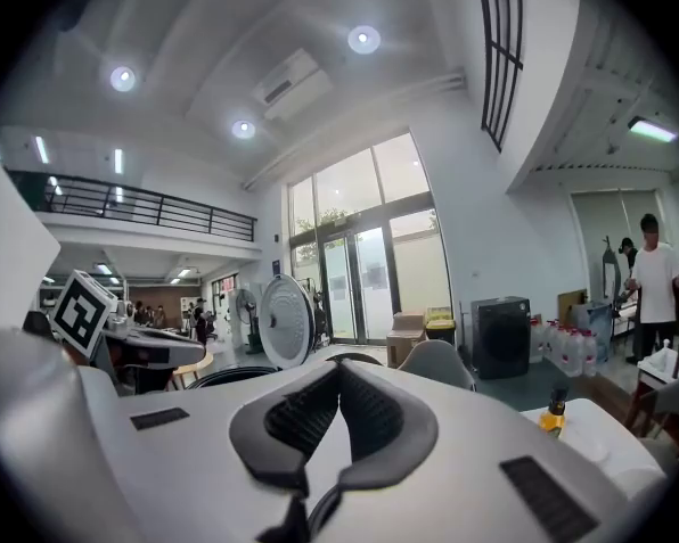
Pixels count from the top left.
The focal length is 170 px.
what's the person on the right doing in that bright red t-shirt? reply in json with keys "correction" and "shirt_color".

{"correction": "the t-shirt isn't red, and the person is just standing there", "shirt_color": "white"}

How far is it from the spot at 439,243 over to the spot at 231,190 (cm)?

608 centimeters

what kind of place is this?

it's a big indoor room with a high ceiling, tall windows and a railed upper level.

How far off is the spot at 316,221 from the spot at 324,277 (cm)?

159 centimeters

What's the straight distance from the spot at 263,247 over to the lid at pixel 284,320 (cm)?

549 centimeters

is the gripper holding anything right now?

no, nothing

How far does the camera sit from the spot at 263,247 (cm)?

538 centimeters

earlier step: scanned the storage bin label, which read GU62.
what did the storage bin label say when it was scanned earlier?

the storage bin label read GU62.

